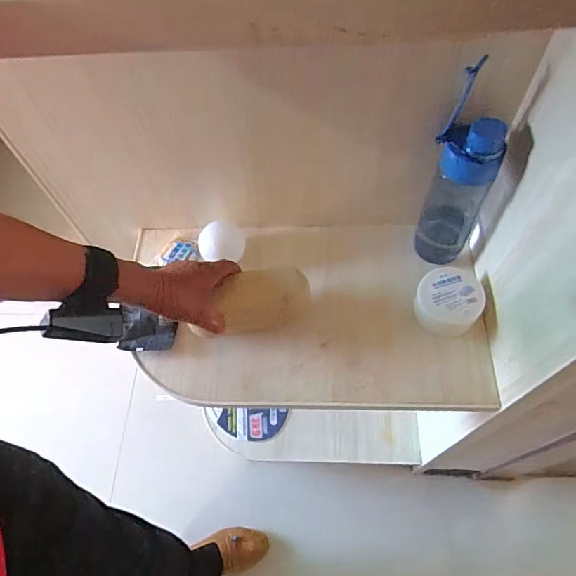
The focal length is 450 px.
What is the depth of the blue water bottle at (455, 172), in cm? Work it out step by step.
Endpoints: (487, 55), (430, 263)
Real size ≈ 26.4 cm
Size in pixels = √((487 − 430)² + (263 − 55)²) = 216 px
Depth = focal length × real size / size in pixels = 450 × 26.4 / 216 = 55.0 cm
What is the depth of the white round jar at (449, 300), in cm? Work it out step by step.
Endpoints: (413, 301), (486, 301)
Real size ≈ 9.5 cm
Size in pixels = 486 − 413 = 73 px
Depth = focal length × real size / size in pixels = 450 × 9.5 / 73 = 58.6 cm
